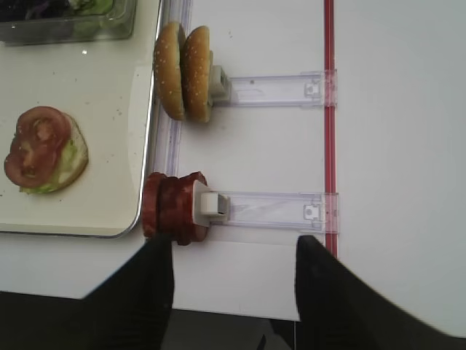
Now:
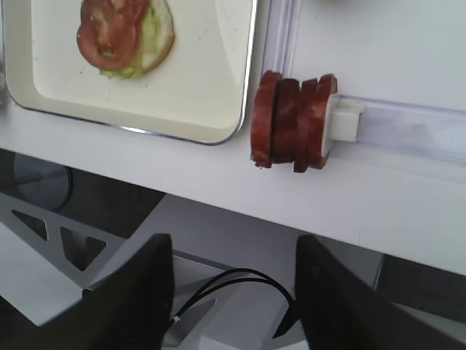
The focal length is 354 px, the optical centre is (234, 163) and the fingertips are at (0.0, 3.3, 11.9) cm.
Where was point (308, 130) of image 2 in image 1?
[182, 204]
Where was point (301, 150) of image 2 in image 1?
[179, 220]
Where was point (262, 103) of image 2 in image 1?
[149, 189]
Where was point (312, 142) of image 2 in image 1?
[185, 212]
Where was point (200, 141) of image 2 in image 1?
[102, 235]
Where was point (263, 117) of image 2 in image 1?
[149, 198]
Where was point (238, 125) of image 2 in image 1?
[134, 219]
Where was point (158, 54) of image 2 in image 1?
[73, 172]
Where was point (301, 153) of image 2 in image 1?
[179, 223]
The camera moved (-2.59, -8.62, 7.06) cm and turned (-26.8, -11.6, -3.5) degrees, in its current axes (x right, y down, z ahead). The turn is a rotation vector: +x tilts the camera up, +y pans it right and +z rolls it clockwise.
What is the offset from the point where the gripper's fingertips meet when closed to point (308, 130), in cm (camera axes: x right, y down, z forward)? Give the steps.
In image 1: (182, 204)
Lens distortion: small
With the camera's turn undone = (182, 204) rotated by (26.8, 11.6, 3.5) degrees = (257, 31)
Shift in y = 31 - 130 = -99 px
Pixels from centre = 31 - 163 = -132 px
Depth = (focal length * move down - pixels from centre * move ahead) / shift = (354 * (-8.62) - (-132) * 7.06) / (-99) = (-3051.48 - (-931.92)) / (-99) = -2119.56 / (-99) = 21.4 cm
Right of the camera = (x - centre x) * depth / focal length = (308 - 234) * 21.4 / 354 = 4.5 cm
Down from the camera = (y - centre y) * depth / focal length = (130 - 163) * 21.4 / 354 = -2.0 cm
Offset = (right, down, depth) - fingertips = (4.5, -2.0, 21.4) - (0.0, 3.3, 11.9) = (4.5, -5.3, 9.5) cm
Would the fingertips close on that exact spot? no
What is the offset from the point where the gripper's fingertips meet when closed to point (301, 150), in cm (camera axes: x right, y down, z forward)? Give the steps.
In image 1: (179, 220)
Lens distortion: small
With the camera's turn undone = (179, 220) rotated by (26.8, 11.6, 3.5) degrees = (254, 49)
Shift in y = 49 - 150 = -101 px
Pixels from centre = 49 - 163 = -114 px
Depth = (focal length * move down - pixels from centre * move ahead) / shift = (354 * (-8.62) - (-114) * 7.06) / (-101) = (-3051.48 - (-804.84)) / (-101) = -2246.64 / (-101) = 22.2 cm
Right of the camera = (x - centre x) * depth / focal length = (301 - 234) * 22.2 / 354 = 4.2 cm
Down from the camera = (y - centre y) * depth / focal length = (150 - 163) * 22.2 / 354 = -0.8 cm
Offset = (right, down, depth) - fingertips = (4.2, -0.8, 22.2) - (0.0, 3.3, 11.9) = (4.2, -4.1, 10.3) cm
Would the fingertips close on that exact spot? no
